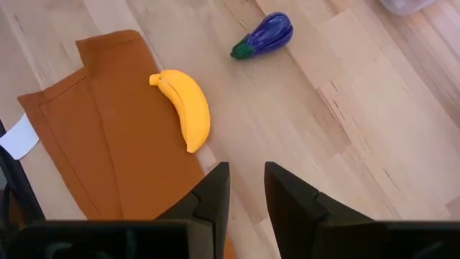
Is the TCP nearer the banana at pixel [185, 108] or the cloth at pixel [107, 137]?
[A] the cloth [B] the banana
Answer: B
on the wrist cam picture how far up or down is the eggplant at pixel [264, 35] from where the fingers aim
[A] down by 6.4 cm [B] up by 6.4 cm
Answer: B
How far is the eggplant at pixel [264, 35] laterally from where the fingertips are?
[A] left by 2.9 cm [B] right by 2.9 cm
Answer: B
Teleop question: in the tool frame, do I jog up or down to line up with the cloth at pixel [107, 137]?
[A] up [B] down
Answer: B
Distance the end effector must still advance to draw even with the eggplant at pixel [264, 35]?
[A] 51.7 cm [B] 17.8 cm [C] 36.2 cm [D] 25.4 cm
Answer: B
